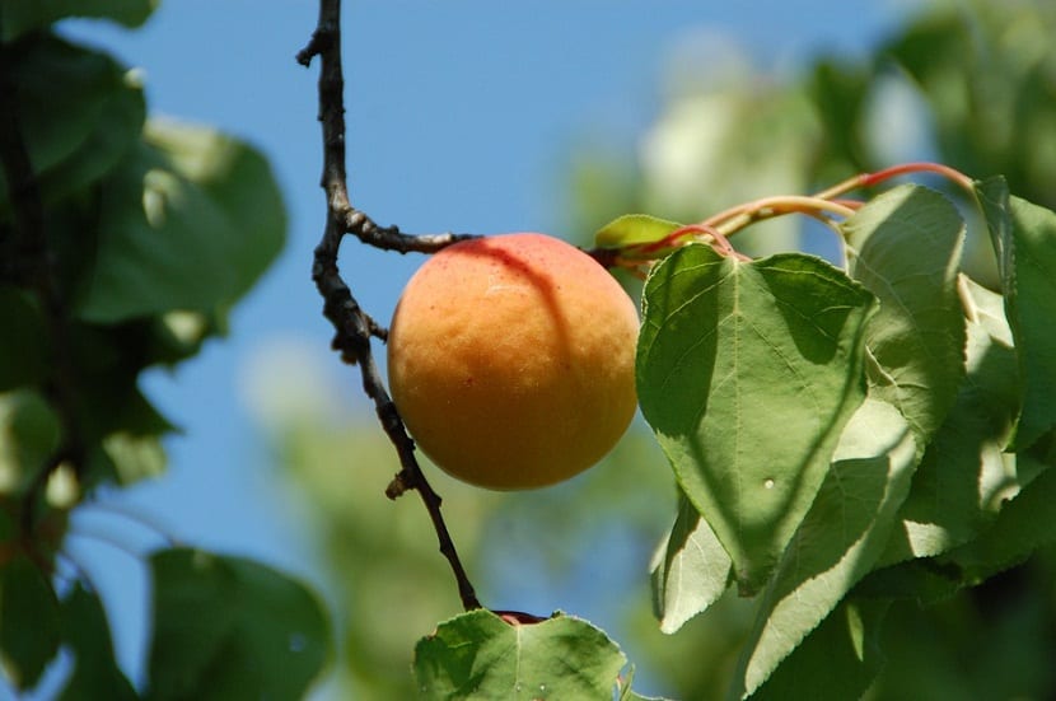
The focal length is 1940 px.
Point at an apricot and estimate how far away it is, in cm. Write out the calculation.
Position in the image: (513, 360)
Edge pixels: (482, 238), (546, 485)
Size in the image = √((546 - 482)² + (485 - 238)²) = 255 px
True size ≈ 4.8 cm
Distance = focal length × true size / size in the image = 1940 × 4.8 / 255 = 36.5 cm
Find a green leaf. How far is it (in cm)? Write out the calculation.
Position in the image: (750, 387)
Edge pixels: (750, 265), (752, 590)
Size in the image = √((752 - 750)² + (590 - 265)²) = 325 px
True size ≈ 5.6 cm
Distance = focal length × true size / size in the image = 1940 × 5.6 / 325 = 33.4 cm
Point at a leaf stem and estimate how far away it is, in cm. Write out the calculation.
Position in the image: (893, 174)
Edge pixels: (814, 195), (971, 178)
Size in the image = √((971 - 814)² + (195 - 178)²) = 158 px
True size ≈ 3.2 cm
Distance = focal length × true size / size in the image = 1940 × 3.2 / 158 = 39.3 cm
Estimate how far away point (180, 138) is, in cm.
52.2
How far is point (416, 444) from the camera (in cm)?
37.7
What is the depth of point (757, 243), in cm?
52.8
